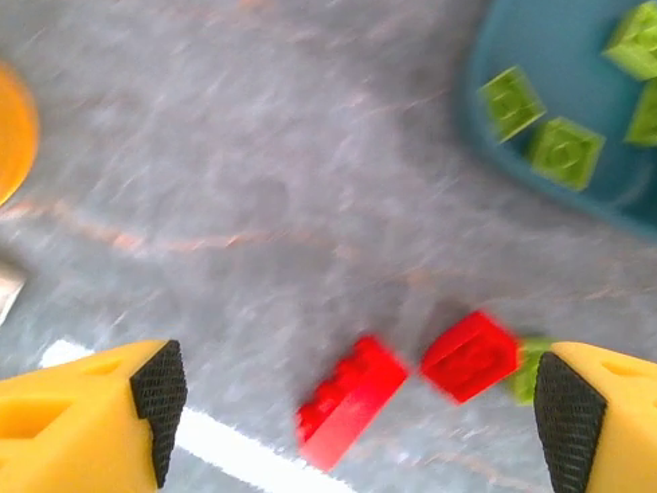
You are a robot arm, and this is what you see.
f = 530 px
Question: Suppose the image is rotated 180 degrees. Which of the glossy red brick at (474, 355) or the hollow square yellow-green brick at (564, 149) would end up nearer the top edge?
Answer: the glossy red brick

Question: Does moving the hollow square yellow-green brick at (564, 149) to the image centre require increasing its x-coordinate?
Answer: no

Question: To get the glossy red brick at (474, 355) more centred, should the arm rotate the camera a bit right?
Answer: yes

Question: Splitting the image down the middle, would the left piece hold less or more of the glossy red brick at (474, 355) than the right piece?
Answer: less

